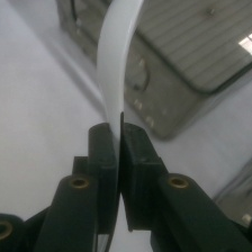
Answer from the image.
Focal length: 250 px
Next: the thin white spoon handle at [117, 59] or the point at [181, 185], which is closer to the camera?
the point at [181, 185]

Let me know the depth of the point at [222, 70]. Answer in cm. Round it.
approximately 23 centimeters

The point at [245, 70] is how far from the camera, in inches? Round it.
approximately 5 inches

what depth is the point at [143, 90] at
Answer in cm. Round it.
approximately 17 centimeters

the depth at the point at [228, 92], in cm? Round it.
approximately 22 centimeters

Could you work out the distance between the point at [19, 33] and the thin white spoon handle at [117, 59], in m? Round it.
approximately 0.17 meters

